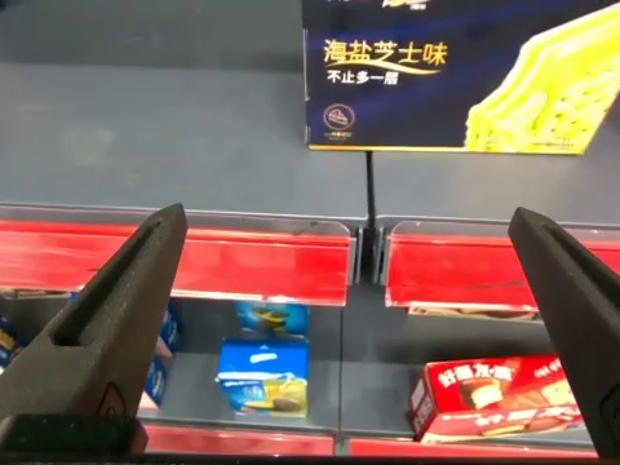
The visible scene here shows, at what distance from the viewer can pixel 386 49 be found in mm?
202

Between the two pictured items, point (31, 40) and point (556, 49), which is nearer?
point (556, 49)

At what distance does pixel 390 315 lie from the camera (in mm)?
616

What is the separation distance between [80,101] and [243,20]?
14.6cm

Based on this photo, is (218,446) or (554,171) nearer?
(554,171)

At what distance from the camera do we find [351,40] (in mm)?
200

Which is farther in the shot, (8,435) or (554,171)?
(554,171)

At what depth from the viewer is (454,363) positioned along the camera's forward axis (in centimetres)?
47.1

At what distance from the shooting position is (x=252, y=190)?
0.228 meters

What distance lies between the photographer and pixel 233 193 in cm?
22.8

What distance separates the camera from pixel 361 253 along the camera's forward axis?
0.719 ft

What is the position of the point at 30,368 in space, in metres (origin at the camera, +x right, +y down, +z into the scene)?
(-0.046, 0.023, 0.071)

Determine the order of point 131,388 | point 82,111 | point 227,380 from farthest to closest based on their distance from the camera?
point 227,380 → point 82,111 → point 131,388

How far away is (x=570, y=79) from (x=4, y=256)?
30.6 centimetres

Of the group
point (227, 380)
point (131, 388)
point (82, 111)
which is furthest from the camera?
point (227, 380)

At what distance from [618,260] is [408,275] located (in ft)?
0.338

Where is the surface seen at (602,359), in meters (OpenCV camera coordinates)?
(0.058, 0.025, 0.082)

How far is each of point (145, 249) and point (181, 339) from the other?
0.535 meters

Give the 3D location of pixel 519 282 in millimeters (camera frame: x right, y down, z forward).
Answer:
(107, 25, 213)

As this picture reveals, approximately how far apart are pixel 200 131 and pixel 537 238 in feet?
0.682

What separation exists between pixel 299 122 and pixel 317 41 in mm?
67

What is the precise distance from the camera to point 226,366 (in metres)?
0.454

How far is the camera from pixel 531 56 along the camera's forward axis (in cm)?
19.9
